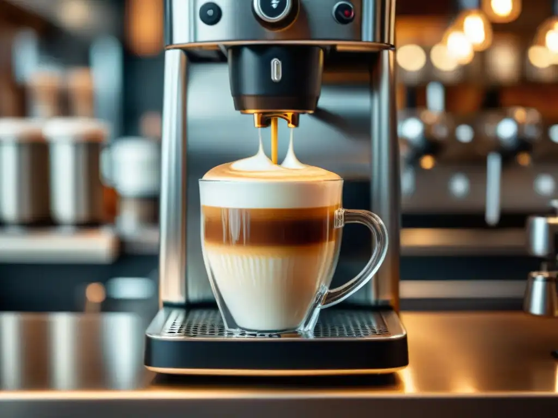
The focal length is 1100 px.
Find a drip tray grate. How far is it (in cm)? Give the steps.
Pixel: (322, 329)
Edges: (166, 324), (387, 327)
Span in pixels = sqrt((387 - 166)**2 + (327 - 324)**2) = 221 px
Physical span ~ 13.7 cm
Distance from the camera = focal length * physical span / span in pixels = 1100 * 13.7 / 221 = 68.2 cm
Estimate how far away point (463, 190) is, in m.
1.729
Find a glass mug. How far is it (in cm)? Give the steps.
Pixel: (279, 251)
Edges: (204, 254), (387, 246)
Span in pixels = sqrt((387 - 204)**2 + (254 - 246)**2) = 183 px
Physical span ~ 10.7 cm
Distance from the camera = focal length * physical span / span in pixels = 1100 * 10.7 / 183 = 64.3 cm
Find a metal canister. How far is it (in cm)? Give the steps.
Pixel: (76, 170)
Edges: (74, 117), (77, 225)
Span in pixels = sqrt((77 - 74)**2 + (225 - 117)**2) = 108 px
Physical span ~ 14.5 cm
Distance from the camera = focal length * physical span / span in pixels = 1100 * 14.5 / 108 = 147.7 cm
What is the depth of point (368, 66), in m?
0.744
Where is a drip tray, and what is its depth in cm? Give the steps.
Pixel: (277, 350)
Edges: (147, 345), (406, 345)
Span in pixels = 406 - 147 = 259 px
Physical span ~ 14.9 cm
Distance from the camera = focal length * physical span / span in pixels = 1100 * 14.9 / 259 = 63.3 cm
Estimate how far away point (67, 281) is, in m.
1.615
